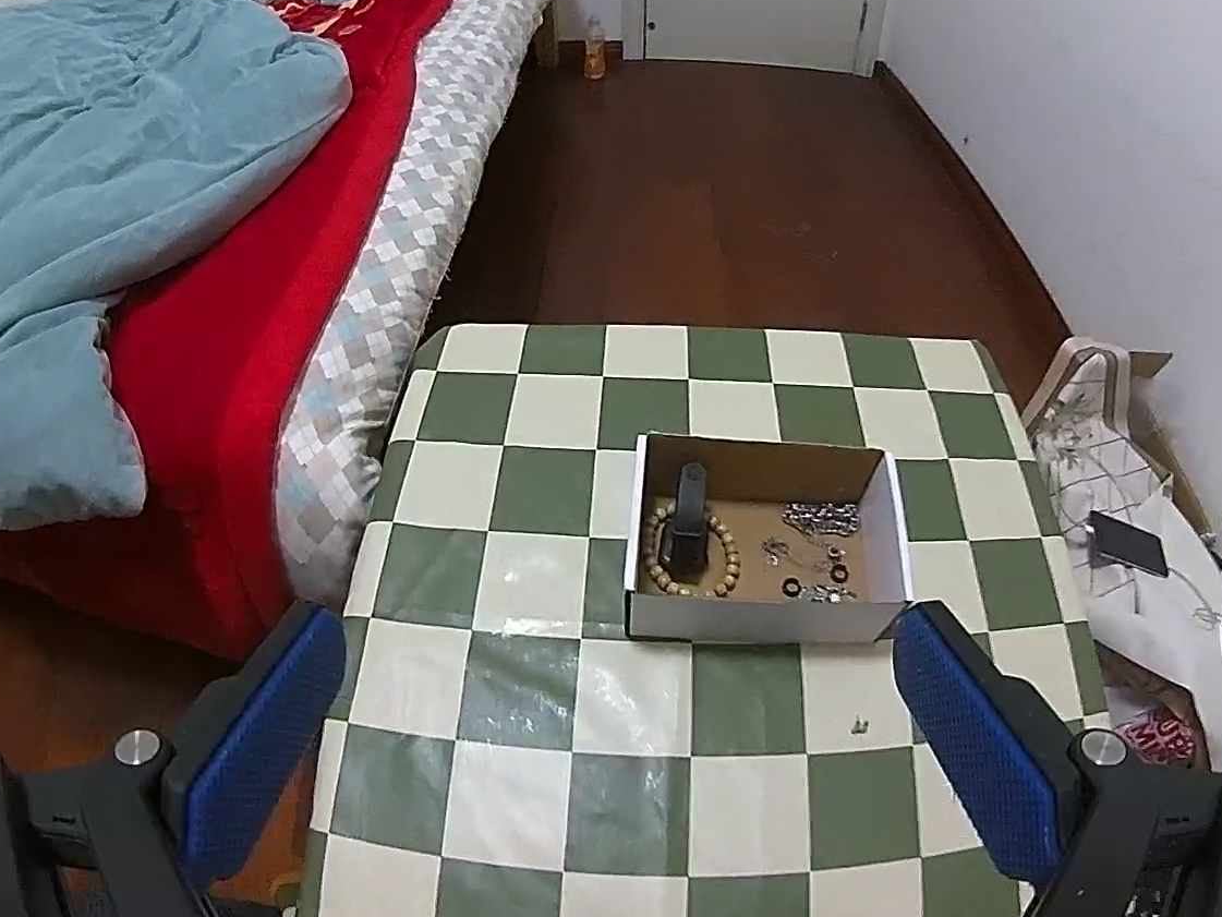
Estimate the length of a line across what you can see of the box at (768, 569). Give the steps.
Actual span ≈ 13.5 cm
Opposite edges: (764, 643), (775, 442)
Apparent span = √((775 - 764)² + (643 - 442)²) = 201 px
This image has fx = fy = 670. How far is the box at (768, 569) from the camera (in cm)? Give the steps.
Distance = focal length · actual span / apparent span = 670 · 13.5 / 201 = 45.0 cm
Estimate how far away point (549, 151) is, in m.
1.681
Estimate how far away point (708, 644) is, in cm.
42.1
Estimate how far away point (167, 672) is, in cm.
77.6
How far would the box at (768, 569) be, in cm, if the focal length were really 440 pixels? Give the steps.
Distance = focal length · actual span / apparent span = 440 · 13.5 / 201 = 29.6 cm
